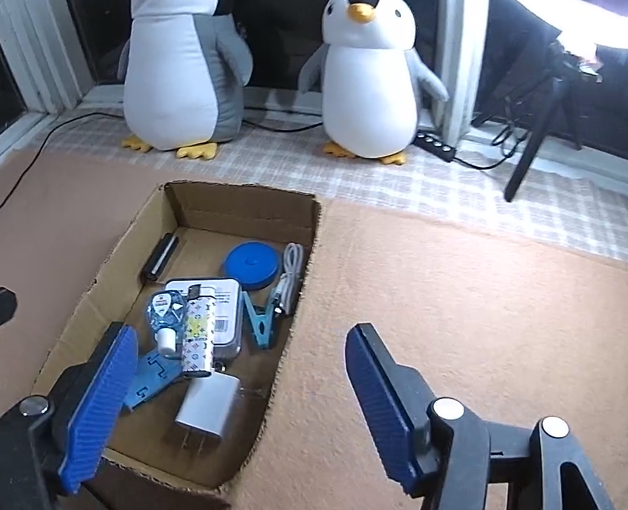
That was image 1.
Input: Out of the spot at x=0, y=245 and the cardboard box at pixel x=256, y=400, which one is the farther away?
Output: spot at x=0, y=245
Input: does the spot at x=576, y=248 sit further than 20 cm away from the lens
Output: Yep
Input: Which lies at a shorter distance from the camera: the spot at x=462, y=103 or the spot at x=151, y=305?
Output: spot at x=151, y=305
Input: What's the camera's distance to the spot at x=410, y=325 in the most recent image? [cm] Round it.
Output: 34
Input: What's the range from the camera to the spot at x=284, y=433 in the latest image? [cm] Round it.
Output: 28
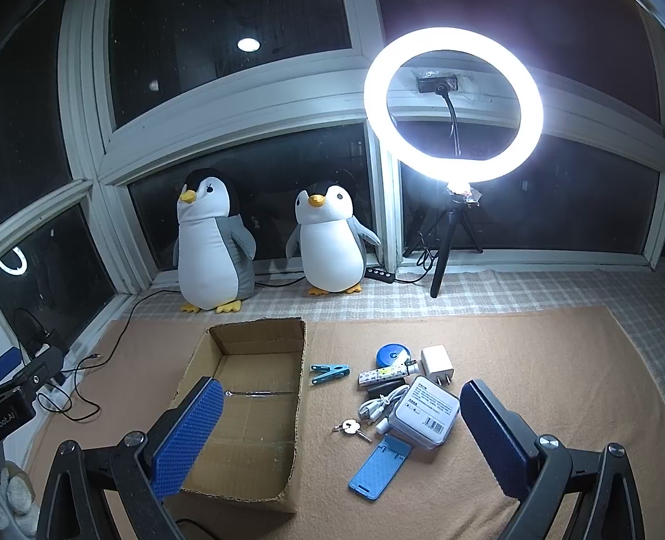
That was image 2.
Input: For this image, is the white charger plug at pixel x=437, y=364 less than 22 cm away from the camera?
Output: Nope
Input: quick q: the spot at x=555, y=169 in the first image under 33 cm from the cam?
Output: Nope
